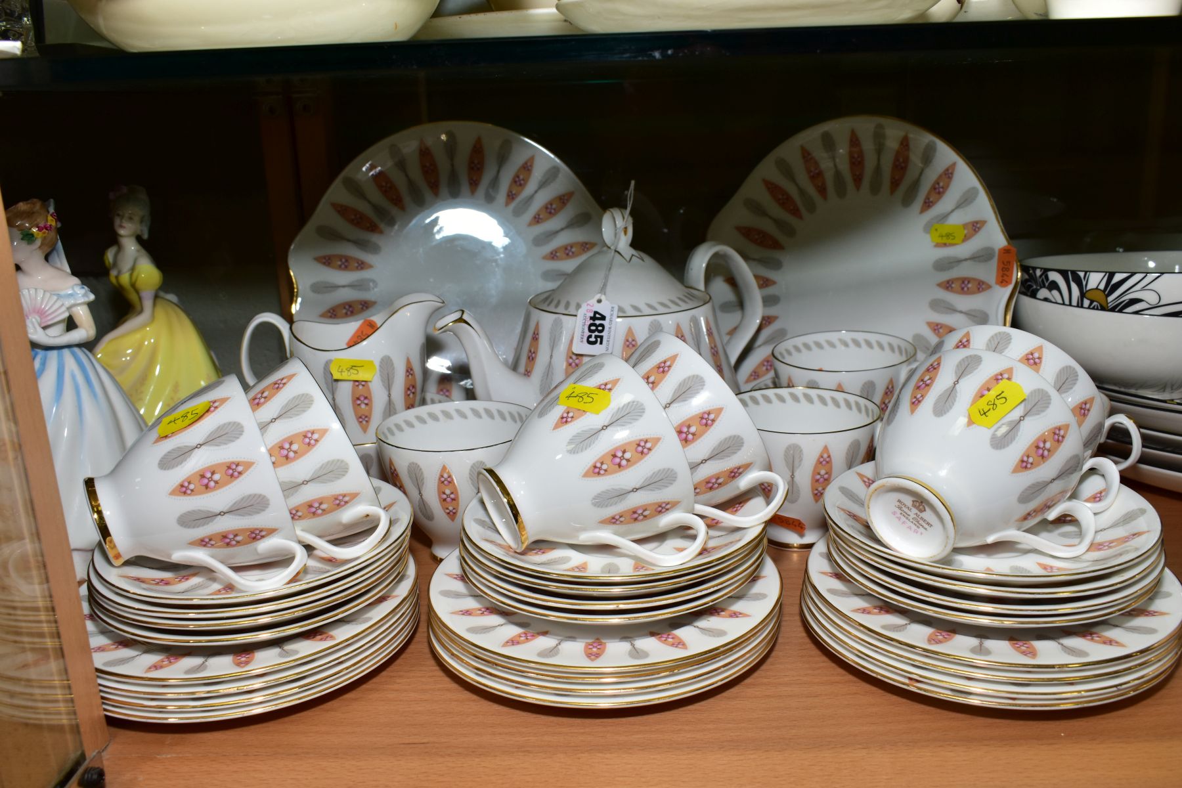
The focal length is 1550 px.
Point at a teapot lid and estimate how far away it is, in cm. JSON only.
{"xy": [620, 279], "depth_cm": 103.4}
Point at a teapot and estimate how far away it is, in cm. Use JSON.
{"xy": [634, 317], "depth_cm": 101.1}
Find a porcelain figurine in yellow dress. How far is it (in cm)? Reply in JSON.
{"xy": [152, 322], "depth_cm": 108.5}
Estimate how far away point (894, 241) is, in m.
1.154
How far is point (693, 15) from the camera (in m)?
0.838
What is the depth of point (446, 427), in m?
1.029
